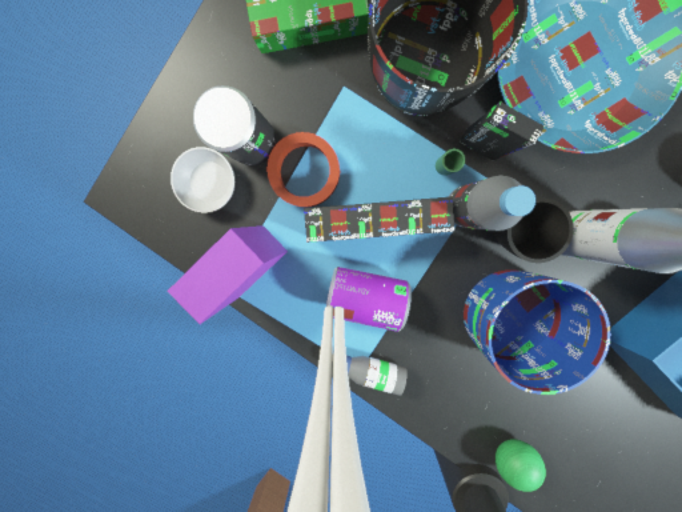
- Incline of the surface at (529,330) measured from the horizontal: 0°
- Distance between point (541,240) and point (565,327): 0.133 m
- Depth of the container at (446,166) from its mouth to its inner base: 0.036 m
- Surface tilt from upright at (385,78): 2°
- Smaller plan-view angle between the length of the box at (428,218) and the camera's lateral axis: 4°
